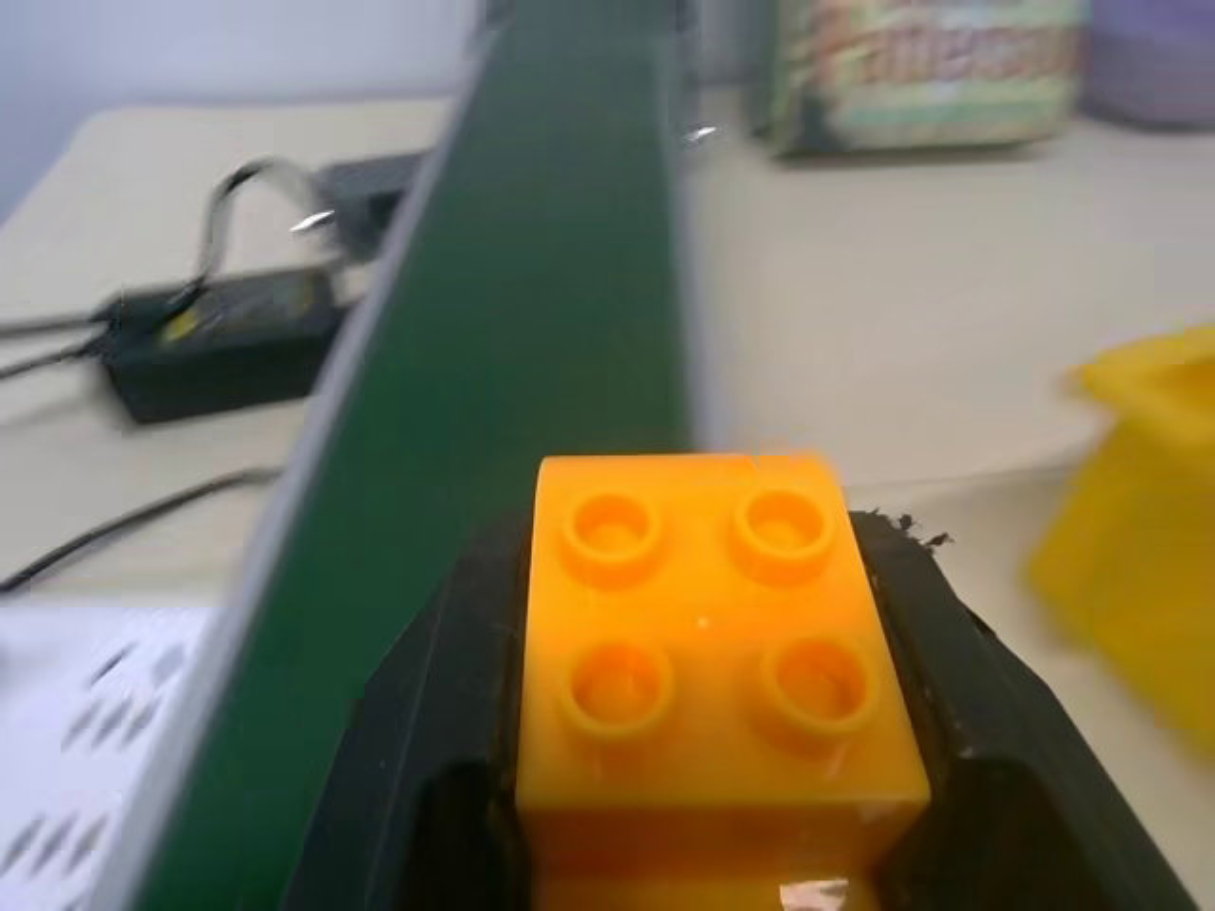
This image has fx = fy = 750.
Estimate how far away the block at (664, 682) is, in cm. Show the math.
Physical size ≈ 3.2 cm
Edges: (523, 682), (897, 682)
Size in the image = 897 - 523 = 374 px
Depth = focal length × physical size / size in the image = 750 × 3.2 / 374 = 6.4 cm
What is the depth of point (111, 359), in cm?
27.4
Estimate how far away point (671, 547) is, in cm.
7.4
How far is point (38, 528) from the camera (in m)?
0.255
